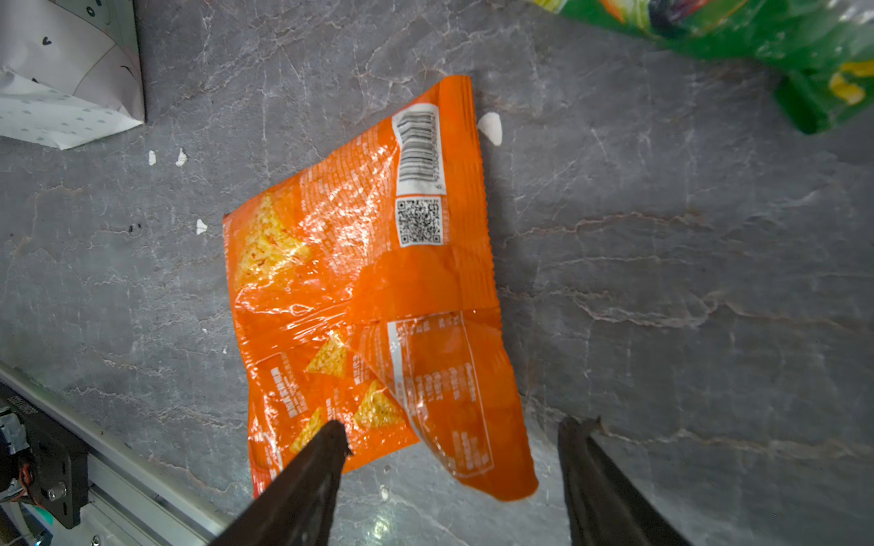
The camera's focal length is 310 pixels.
1. What are the camera-frame x, y, z coordinates of the orange snack packet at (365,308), in inches? The axes are x right, y down, z forward.
-1.2, 0.6, 4.4
